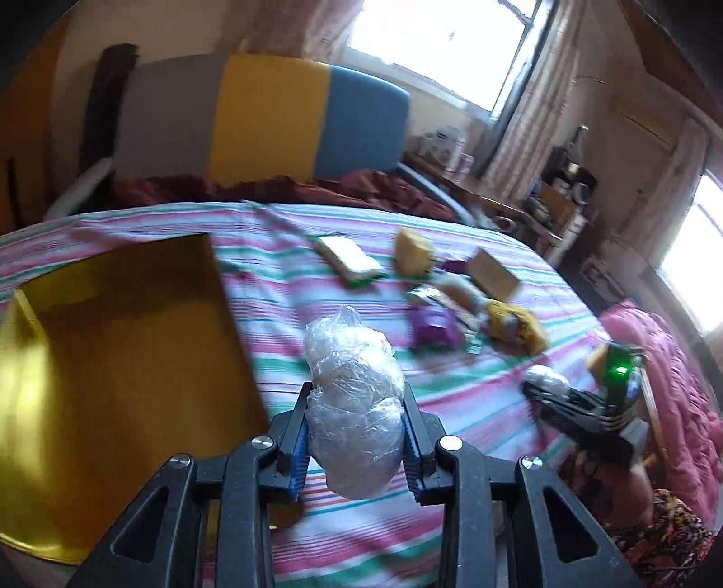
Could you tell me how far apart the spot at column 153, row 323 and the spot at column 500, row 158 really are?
192.2 centimetres
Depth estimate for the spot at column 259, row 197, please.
46.6 centimetres
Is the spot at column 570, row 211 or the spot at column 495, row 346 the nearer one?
the spot at column 495, row 346
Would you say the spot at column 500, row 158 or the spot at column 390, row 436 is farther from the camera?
the spot at column 500, row 158
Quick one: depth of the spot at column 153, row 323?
22.3 centimetres
